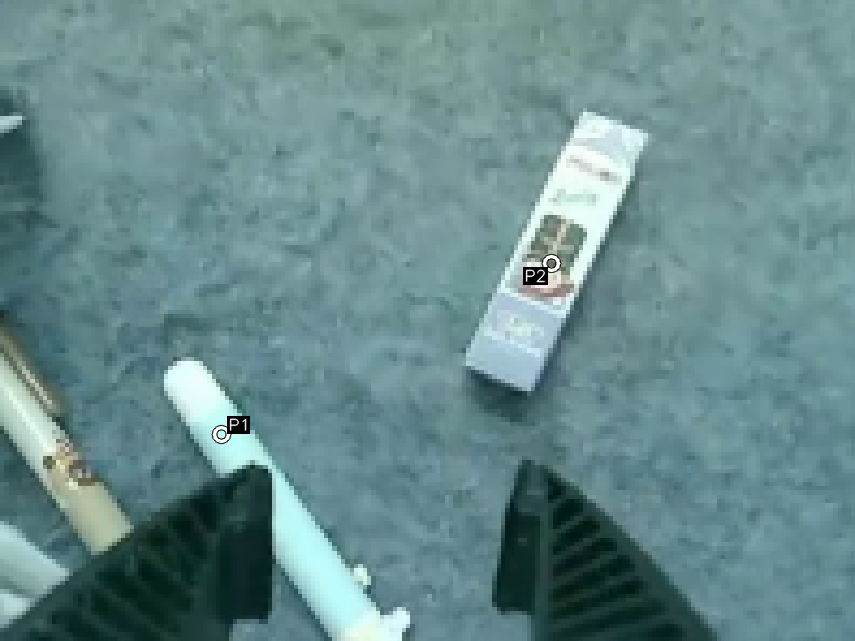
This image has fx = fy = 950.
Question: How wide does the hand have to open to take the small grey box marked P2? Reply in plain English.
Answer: 0.016 metres wide.

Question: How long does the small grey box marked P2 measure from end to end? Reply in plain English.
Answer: Looks like 0.061 metres.

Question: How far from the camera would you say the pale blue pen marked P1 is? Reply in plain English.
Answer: About 0.215 metres.

